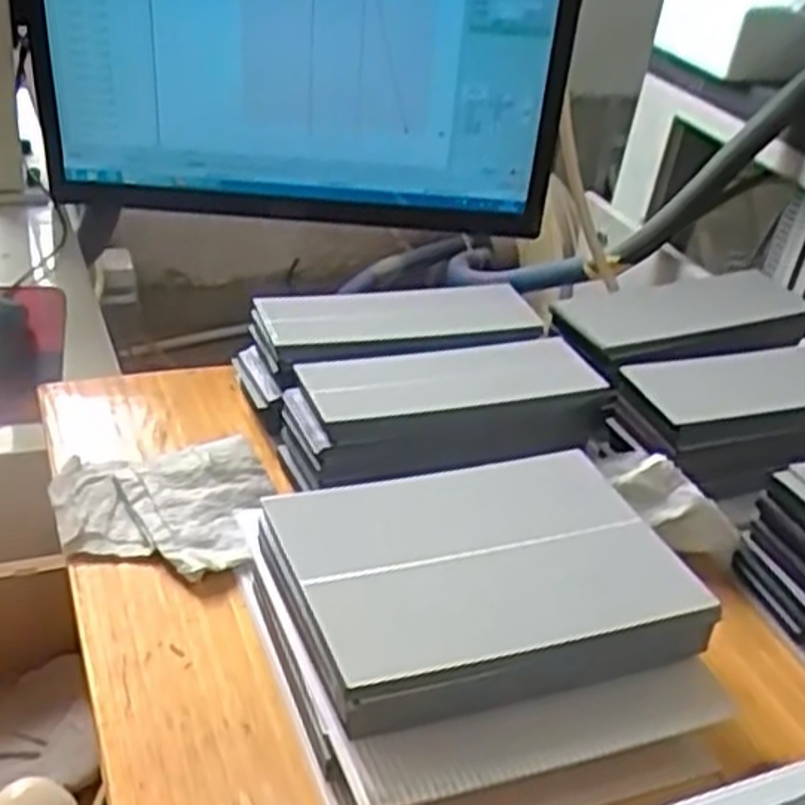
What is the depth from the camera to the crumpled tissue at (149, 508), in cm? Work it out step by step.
Edge pixels: (55, 521), (276, 491)
Physical size across the line of sight ≈ 10.7 cm
Size in pixels = √((276 − 55)² + (521 − 491)²) = 223 px
Focal length ≈ 1000 px
Depth = focal length × physical size / size in pixels = 1000 × 10.7 / 223 = 48.0 cm
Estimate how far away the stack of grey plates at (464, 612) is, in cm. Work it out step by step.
Edge pixels: (296, 627), (664, 540)
Physical size across the line of sight ≈ 15.2 cm
Size in pixels = √((664 − 296)² + (627 − 540)²) = 378 px
Depth = focal length × physical size / size in pixels = 1000 × 15.2 / 378 = 40.2 cm
